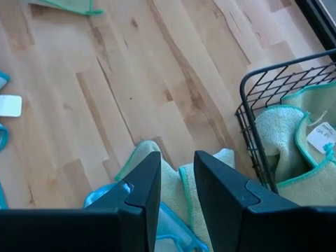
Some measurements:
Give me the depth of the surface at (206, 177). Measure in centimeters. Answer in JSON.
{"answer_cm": 8.7}
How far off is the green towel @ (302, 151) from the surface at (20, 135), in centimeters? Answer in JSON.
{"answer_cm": 41.3}
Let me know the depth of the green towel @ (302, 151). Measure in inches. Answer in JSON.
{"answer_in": 11.4}
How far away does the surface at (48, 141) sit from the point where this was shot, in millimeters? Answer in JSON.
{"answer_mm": 357}
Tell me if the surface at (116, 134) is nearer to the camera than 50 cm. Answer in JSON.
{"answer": true}
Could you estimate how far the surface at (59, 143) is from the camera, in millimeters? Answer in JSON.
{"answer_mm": 356}
